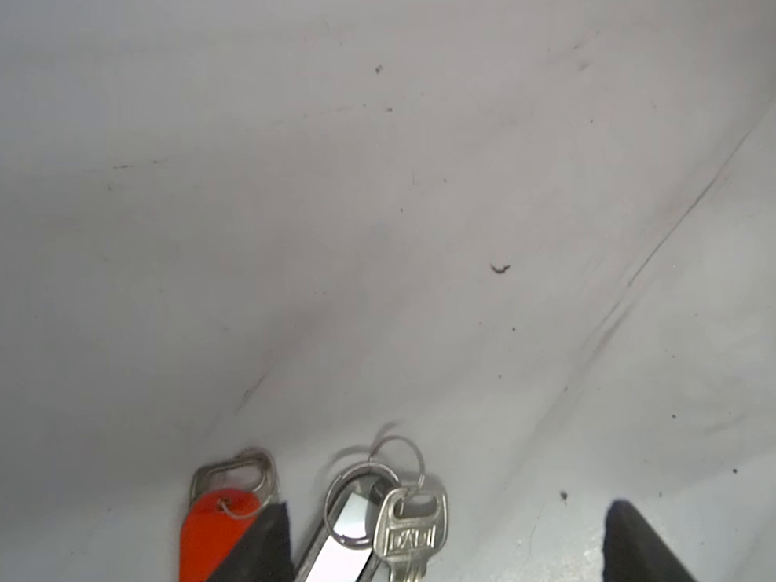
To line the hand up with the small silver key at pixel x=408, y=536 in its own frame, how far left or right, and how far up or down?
1.2 centimeters left; 6.5 centimeters down

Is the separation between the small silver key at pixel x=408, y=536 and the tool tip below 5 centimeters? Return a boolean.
False

